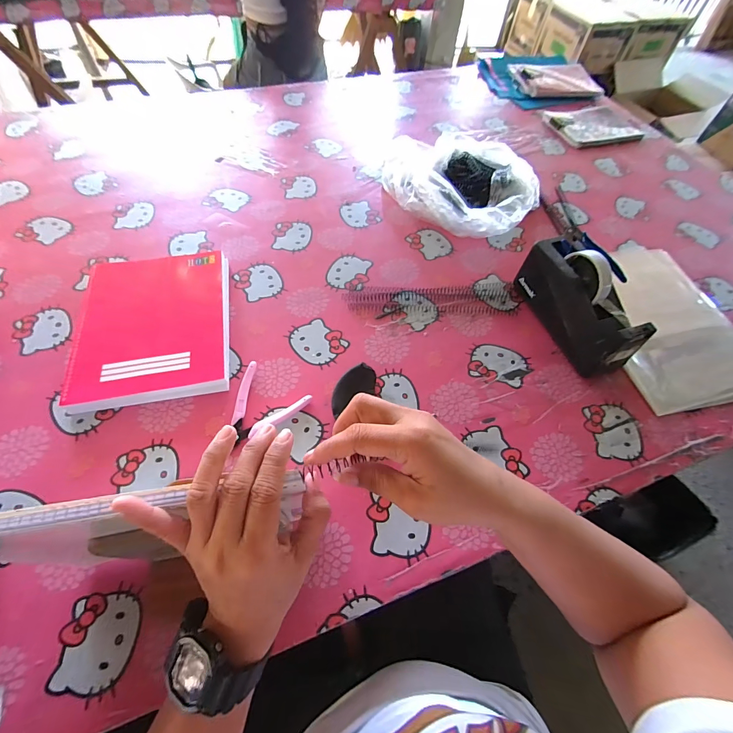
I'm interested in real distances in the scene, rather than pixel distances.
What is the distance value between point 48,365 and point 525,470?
2.166ft

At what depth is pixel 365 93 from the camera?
3.154 feet

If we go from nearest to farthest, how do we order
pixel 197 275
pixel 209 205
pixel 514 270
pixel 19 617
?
1. pixel 19 617
2. pixel 197 275
3. pixel 514 270
4. pixel 209 205

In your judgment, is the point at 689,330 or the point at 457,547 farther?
the point at 689,330

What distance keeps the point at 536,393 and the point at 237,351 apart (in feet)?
1.441

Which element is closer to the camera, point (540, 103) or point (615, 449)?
point (615, 449)

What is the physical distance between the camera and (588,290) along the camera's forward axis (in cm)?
48.5

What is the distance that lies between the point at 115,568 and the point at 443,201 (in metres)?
0.707

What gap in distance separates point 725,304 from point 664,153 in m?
0.505

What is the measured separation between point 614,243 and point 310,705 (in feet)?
2.975

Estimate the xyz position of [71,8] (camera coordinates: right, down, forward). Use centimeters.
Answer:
(-107.9, -130.7, 126.2)

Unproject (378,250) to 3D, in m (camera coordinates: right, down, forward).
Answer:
(0.022, -0.212, 0.632)

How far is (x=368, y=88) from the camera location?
38.42 inches

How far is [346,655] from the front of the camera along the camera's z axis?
475 millimetres

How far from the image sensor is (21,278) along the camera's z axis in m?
0.559

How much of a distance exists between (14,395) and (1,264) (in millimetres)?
273

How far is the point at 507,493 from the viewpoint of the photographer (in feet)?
0.727

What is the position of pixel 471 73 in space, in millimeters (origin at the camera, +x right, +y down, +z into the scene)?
(324, -901, 1062)

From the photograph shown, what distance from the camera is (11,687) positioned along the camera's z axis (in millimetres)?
318

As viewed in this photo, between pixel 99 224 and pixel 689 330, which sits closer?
pixel 689 330

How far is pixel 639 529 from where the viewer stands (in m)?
1.018

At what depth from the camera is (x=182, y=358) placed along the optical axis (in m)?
0.474

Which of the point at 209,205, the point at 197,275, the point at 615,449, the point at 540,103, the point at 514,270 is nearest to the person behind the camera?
the point at 615,449
